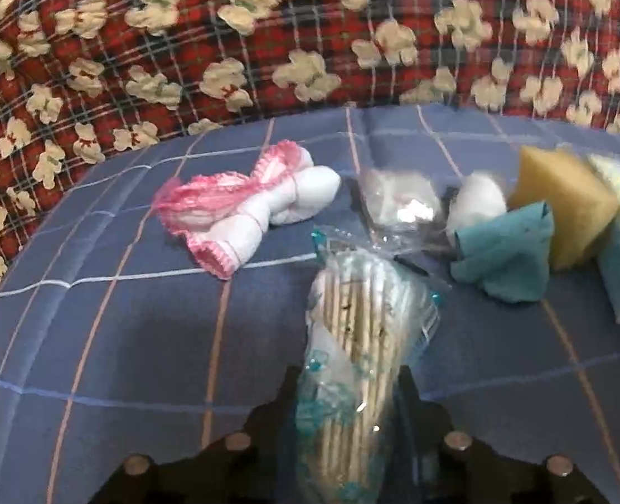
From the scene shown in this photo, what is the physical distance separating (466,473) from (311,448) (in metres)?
0.047

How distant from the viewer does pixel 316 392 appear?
3.86 inches

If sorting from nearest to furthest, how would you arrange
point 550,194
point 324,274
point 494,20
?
point 324,274 → point 550,194 → point 494,20

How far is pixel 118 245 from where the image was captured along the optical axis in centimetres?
24.5

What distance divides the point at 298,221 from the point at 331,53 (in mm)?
243

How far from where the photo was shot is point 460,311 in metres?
0.159

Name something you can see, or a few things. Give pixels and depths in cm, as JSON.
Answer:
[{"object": "yellow sponge block", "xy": [564, 200], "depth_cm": 14.8}, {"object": "blue checked bedsheet", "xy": [135, 355], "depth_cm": 16.3}, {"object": "crumpled teal cloth", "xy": [504, 255], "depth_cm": 15.4}]

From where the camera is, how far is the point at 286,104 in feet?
1.303

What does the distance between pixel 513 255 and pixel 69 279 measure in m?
0.306

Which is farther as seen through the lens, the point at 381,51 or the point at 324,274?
the point at 381,51

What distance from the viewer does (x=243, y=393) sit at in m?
0.142

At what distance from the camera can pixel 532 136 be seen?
1.093 ft

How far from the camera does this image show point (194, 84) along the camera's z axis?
368 millimetres

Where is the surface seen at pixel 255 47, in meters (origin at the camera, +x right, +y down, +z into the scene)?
(-0.068, -0.234, 0.337)

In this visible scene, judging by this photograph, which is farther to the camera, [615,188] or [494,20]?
[494,20]

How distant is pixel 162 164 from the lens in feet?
1.172

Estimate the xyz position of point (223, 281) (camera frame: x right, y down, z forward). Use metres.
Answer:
(-0.051, 0.017, 0.198)

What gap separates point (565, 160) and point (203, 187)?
221 millimetres
